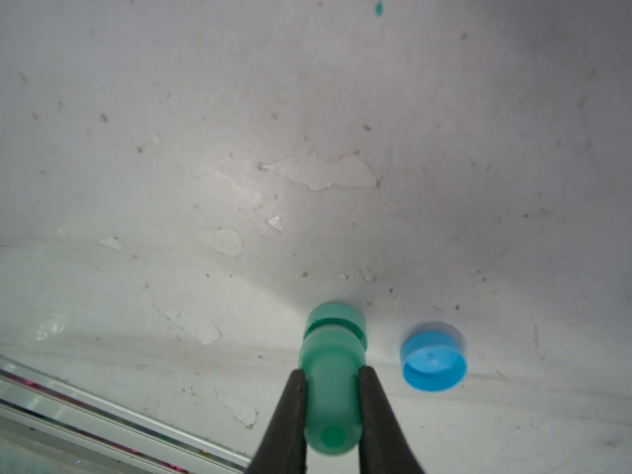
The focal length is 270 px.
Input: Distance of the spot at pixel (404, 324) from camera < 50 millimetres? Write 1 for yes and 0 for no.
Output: 0
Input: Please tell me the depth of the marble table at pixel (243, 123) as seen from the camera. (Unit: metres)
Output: 0.09 metres
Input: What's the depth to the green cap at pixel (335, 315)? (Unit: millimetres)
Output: 107 millimetres
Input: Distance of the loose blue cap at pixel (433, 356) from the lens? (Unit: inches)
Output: 4 inches
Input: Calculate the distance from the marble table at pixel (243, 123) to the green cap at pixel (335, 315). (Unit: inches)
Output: 3 inches
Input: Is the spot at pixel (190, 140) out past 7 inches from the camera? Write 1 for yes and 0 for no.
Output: 0
